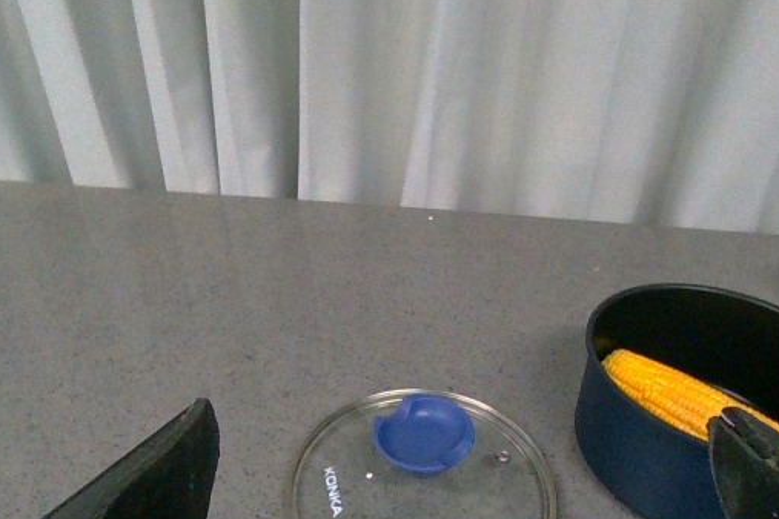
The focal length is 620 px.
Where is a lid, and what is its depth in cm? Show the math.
Position in the image: (421, 495)
Endpoints: (289, 489), (555, 513)
Size in pixels = sqrt((555 - 289)^2 + (513 - 489)^2) = 267 px
Physical size ≈ 16.5 cm
Distance from the camera = focal length * physical size / size in pixels = 620 * 16.5 / 267 = 38.3 cm
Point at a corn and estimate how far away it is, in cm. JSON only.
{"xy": [676, 398], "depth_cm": 37.6}
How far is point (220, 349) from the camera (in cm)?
51.2
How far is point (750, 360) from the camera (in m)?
0.443
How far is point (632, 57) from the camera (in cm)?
63.3
